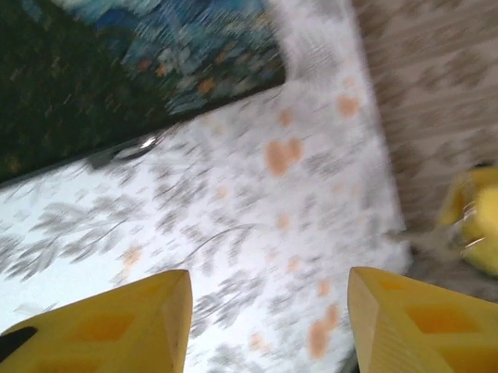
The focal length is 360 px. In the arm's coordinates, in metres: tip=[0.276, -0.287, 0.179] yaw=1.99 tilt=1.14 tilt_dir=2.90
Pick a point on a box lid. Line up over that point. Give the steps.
Box lid: at (104, 50)
Spot straight below the gripper: (24, 284)
Offset right in the picture ≈ -0.019 m (measured in the arm's xy plane; from this camera angle, the point appears right of the landing spot)
Offset up in the picture ≈ 0.095 m
Picture right, in the arm's axes = (cos(yaw), sin(yaw)) = (cos(1.99), sin(1.99)) = (-0.407, 0.913)
Picture up, in the arm's axes = (-sin(yaw), cos(yaw)) = (-0.913, -0.407)
Move = offset right × picture right + offset up × picture up = -0.019 × (-0.407, 0.913) + 0.095 × (-0.913, -0.407) = (-0.079, -0.056) m
Goal = tip + move = (0.276, -0.287) + (-0.079, -0.056) = (0.197, -0.343) m
Length of the move = √((-0.079)² + (-0.056)²) = 0.097 m
Already lined up (within 0.02 m)? 0.097 ≥ 0.02, so no
